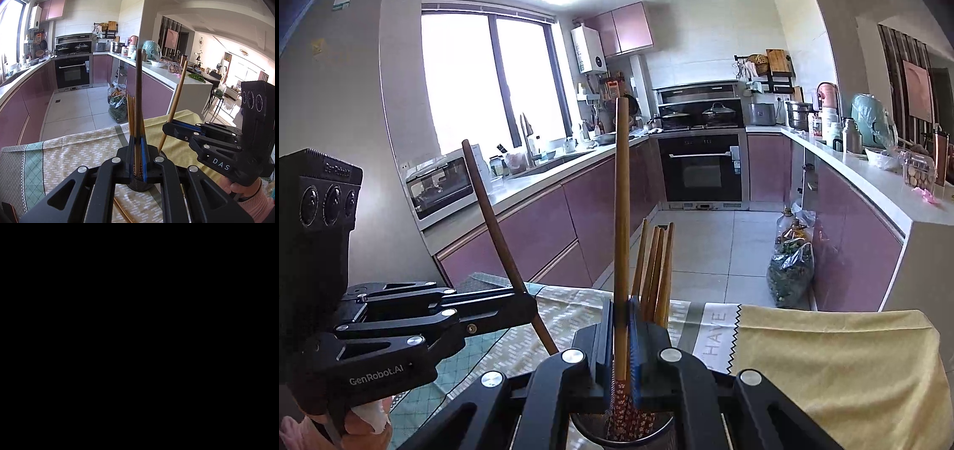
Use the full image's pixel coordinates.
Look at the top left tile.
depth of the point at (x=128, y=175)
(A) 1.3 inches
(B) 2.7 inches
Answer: B
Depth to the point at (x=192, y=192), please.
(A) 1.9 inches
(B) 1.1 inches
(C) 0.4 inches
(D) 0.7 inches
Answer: A
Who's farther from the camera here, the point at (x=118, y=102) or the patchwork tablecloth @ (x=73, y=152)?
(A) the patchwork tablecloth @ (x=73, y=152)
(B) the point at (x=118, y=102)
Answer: B
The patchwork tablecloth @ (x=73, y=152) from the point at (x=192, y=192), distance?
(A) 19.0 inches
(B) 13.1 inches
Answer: B
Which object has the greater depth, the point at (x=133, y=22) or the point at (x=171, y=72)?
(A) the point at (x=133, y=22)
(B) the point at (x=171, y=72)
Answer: A
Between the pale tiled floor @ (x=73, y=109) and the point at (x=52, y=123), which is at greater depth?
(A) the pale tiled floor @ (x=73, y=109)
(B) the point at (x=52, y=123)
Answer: A
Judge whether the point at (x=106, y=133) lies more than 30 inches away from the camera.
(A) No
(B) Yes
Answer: A
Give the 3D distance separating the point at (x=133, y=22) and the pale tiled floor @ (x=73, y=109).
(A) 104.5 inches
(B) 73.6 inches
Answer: B
